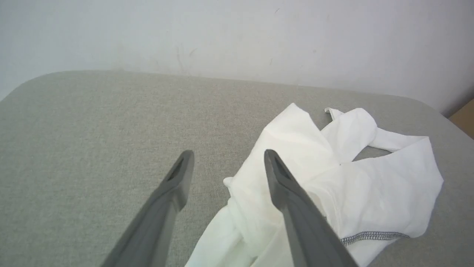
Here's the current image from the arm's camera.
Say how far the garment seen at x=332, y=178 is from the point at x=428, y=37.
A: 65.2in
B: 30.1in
B: 30.1in
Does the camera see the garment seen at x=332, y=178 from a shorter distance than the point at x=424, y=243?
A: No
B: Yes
B: Yes
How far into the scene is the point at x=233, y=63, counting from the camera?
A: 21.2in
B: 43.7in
A: 21.2in
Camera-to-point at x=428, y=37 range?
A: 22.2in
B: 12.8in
A: 22.2in
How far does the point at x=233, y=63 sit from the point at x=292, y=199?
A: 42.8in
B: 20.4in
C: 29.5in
B: 20.4in
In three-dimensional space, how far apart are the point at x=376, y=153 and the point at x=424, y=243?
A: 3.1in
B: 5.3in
B: 5.3in
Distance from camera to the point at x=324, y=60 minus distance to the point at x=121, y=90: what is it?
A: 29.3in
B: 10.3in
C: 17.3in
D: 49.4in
B: 10.3in
